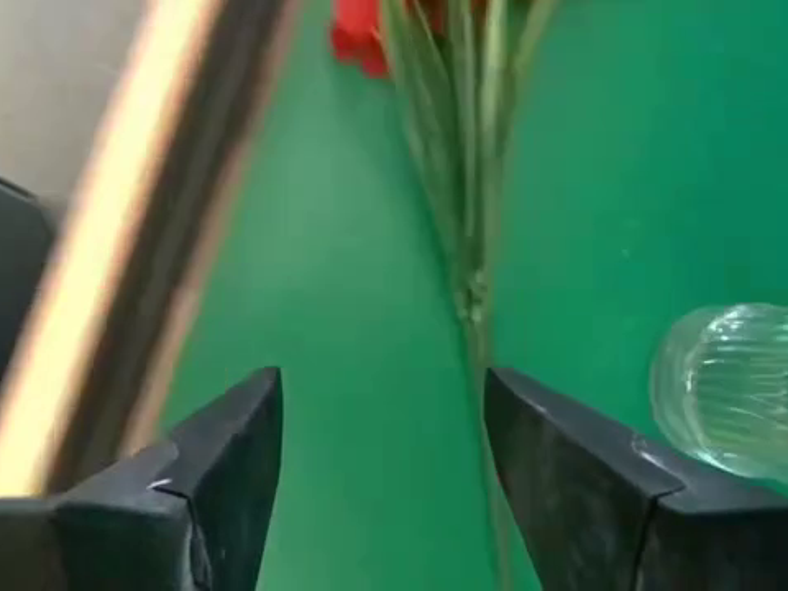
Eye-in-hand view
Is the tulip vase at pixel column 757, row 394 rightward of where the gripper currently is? yep
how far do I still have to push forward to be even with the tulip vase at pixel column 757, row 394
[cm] around 8.0 cm
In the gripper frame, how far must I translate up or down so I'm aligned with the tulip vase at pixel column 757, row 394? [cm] 4.7 cm down
